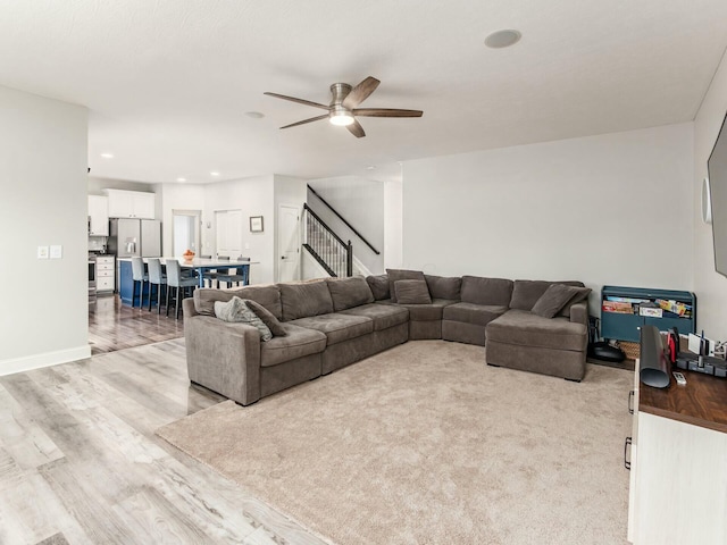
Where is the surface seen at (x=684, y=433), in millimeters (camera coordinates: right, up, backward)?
(1146, -574, -1389)

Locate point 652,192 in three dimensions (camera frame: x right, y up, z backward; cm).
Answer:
(336, 93, -451)

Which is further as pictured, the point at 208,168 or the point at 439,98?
the point at 208,168

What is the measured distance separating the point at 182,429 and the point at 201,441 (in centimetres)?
24

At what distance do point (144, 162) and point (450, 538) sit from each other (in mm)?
7564

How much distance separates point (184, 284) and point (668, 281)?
22.2 feet

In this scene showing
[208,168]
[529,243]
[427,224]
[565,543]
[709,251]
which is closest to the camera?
[565,543]

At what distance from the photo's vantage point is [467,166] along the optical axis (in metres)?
5.91

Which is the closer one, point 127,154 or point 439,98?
point 439,98

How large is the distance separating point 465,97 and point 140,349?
4520 millimetres

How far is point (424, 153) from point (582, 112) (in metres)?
2.39

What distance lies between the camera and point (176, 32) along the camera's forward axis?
8.43 feet

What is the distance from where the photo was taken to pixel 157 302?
742 cm

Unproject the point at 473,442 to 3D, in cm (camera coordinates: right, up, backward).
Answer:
(72, -111, -255)

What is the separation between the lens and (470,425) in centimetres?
279

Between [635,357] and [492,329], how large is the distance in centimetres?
174

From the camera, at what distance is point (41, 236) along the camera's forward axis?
12.6 ft

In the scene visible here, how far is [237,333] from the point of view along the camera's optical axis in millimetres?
3051

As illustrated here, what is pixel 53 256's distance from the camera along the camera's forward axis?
12.9 feet

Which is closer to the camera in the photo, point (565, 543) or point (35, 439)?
point (565, 543)

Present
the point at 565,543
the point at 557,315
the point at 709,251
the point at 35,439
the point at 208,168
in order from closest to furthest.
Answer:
1. the point at 565,543
2. the point at 35,439
3. the point at 709,251
4. the point at 557,315
5. the point at 208,168

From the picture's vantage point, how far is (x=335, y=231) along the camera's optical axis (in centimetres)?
1015

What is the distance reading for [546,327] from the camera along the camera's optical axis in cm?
395
